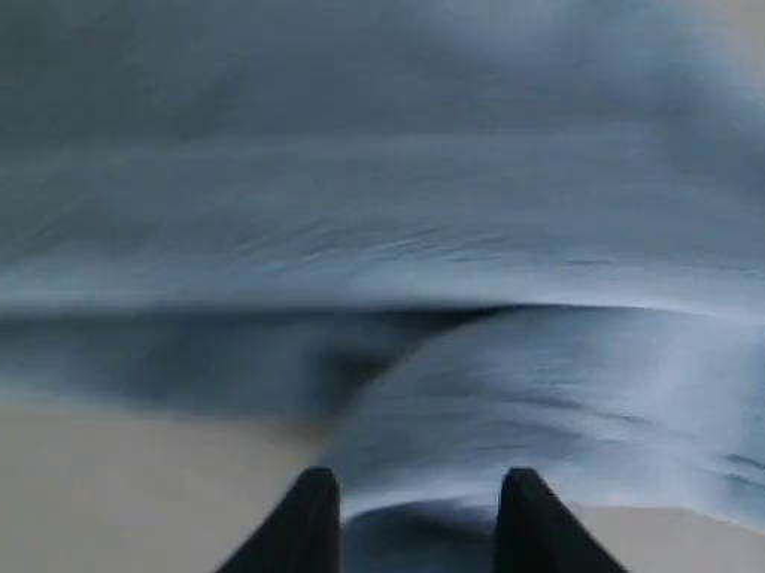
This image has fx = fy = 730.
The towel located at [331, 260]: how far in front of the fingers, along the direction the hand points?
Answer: 8.7 centimetres
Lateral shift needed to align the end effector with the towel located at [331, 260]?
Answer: Left by 2.4 centimetres
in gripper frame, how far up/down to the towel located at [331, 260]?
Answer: Up by 2.1 centimetres
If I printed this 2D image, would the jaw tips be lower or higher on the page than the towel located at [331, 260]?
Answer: Lower
